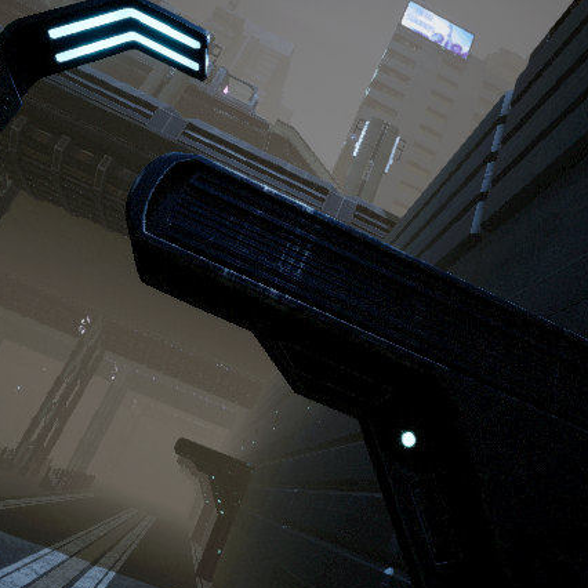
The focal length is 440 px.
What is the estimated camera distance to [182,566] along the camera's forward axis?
58.5 ft

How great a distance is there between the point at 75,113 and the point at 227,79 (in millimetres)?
23406

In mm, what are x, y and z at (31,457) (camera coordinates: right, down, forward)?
(-17217, 10742, 27604)

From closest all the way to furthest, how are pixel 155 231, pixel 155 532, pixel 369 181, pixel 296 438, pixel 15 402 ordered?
pixel 155 231, pixel 296 438, pixel 155 532, pixel 369 181, pixel 15 402

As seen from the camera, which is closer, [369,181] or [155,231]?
[155,231]

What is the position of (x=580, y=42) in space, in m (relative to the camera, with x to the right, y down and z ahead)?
(4.09, -3.54, 6.88)

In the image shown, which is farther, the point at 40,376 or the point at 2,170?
the point at 40,376

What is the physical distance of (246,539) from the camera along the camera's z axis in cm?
1483

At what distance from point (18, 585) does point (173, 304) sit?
57.8 feet

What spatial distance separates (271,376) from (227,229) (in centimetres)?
2833

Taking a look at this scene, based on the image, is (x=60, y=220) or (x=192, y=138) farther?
(x=60, y=220)

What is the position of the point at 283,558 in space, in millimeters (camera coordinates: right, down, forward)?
(-236, 5804, 9000)

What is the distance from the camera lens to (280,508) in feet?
36.7

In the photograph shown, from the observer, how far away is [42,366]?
6181 centimetres

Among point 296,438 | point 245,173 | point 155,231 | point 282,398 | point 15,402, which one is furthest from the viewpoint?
point 15,402

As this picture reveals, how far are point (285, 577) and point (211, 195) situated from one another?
9252 mm

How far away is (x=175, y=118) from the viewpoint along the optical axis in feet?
48.7

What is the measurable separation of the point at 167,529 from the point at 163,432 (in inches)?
1493

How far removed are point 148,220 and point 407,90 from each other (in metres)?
61.2

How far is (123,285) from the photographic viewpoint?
2565 cm

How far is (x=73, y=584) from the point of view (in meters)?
10.3

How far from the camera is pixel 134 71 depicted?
3229cm

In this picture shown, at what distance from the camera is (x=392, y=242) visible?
12809 millimetres
